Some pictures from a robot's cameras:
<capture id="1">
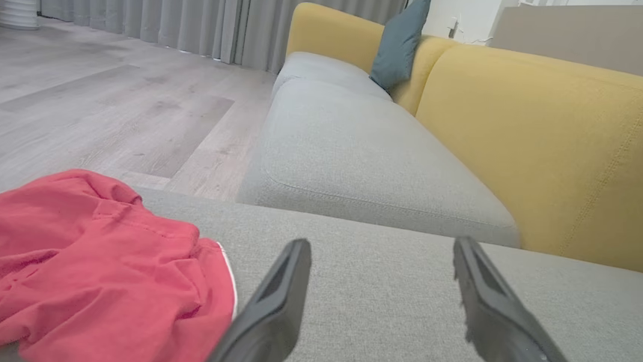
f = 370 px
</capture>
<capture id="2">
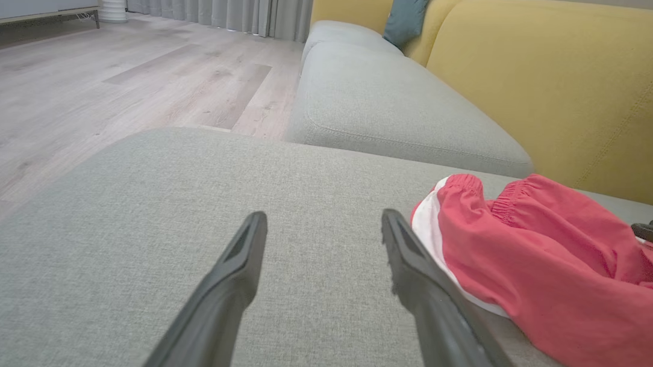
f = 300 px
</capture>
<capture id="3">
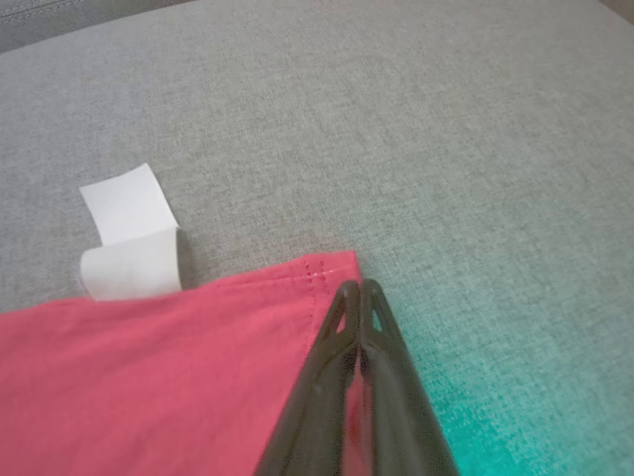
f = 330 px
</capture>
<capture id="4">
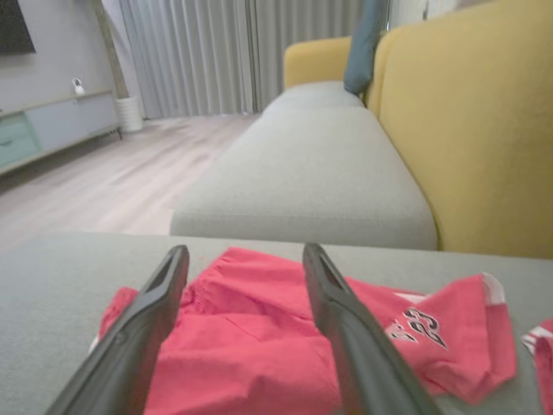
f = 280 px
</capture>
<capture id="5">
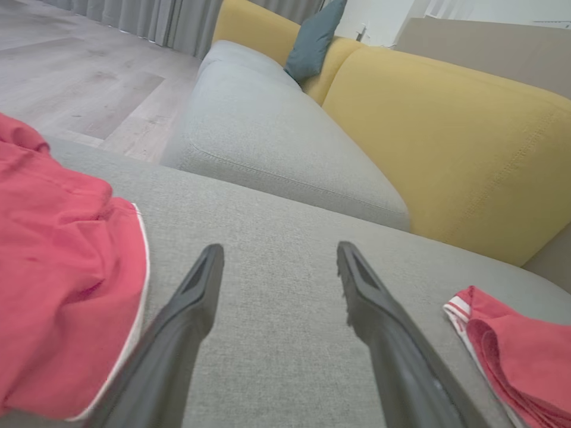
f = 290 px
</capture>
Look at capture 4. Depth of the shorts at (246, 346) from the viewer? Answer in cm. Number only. 19
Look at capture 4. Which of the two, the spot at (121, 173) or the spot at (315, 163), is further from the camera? spot at (121, 173)
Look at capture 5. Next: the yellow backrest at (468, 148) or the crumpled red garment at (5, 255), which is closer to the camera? crumpled red garment
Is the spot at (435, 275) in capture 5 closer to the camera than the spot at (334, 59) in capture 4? yes
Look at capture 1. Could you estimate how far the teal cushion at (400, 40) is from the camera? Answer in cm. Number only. 184
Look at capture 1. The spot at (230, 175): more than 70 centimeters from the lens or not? yes
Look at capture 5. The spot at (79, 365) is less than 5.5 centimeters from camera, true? no
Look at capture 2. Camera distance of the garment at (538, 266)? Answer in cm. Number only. 19
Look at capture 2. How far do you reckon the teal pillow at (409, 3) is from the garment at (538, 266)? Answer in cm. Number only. 185
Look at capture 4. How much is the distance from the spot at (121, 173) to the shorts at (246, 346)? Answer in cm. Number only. 208
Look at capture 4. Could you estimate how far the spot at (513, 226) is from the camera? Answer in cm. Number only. 45
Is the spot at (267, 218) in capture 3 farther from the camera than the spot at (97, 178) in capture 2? no
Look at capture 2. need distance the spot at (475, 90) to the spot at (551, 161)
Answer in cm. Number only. 45
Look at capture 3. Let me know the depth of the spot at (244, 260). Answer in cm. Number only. 11
